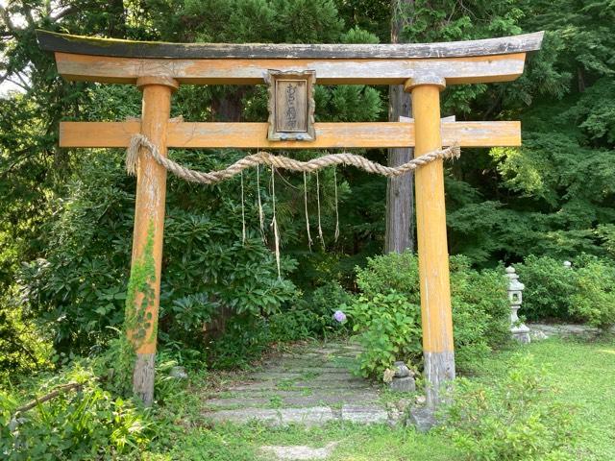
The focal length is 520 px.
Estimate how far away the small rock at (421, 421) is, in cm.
436.3
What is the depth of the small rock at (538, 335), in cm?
802.3
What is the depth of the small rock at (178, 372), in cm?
512.1
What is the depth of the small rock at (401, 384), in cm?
520.3
